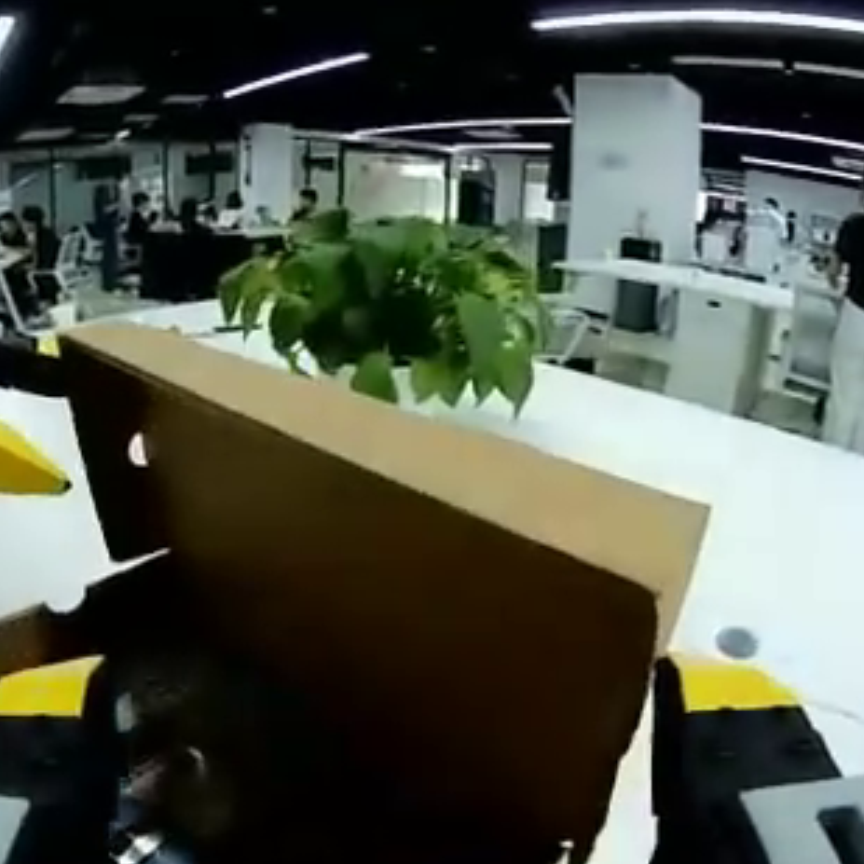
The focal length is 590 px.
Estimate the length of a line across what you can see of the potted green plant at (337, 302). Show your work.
True size ≈ 38.4 cm
Edge pixels: (219, 290), (547, 324)
Size in pixels = √((547 − 219)² + (324 − 290)²) = 330 px
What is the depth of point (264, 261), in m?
0.667
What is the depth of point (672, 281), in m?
2.859
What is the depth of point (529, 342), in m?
0.680
